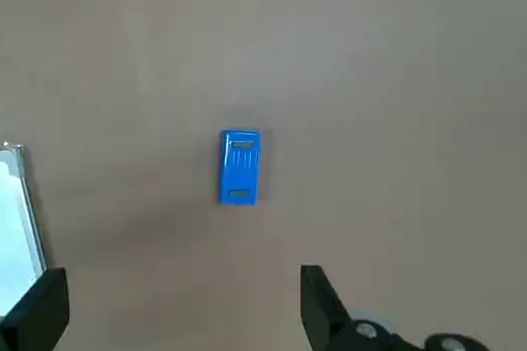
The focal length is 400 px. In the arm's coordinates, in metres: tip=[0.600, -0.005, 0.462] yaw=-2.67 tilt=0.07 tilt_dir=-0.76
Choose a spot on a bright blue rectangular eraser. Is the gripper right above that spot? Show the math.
Bright blue rectangular eraser: at (241, 144)
Going straight down, the gripper lands at: (212, 152)
Offset right in the image ≈ 0.042 m
Offset up in the image ≈ 0.014 m
Image right, in the arm's axes = (cos(yaw), sin(yaw)) = (cos(-2.67), sin(-2.67)) = (-0.891, -0.454)
Image up, in the arm's axes = (-sin(yaw), cos(yaw)) = (0.454, -0.891)
Move = offset right * image right + offset up * image up = 0.042 * (-0.891, -0.454) + 0.014 * (0.454, -0.891) = (-0.031, -0.032) m
New position = tip + move = (0.600, -0.005) + (-0.031, -0.032) = (0.569, -0.037) m
Length of the move = sqrt((-0.031)^2 + (-0.032)^2) = 0.045 m
Lined up (within 0.02 m)? 0.045 >= 0.02, so no
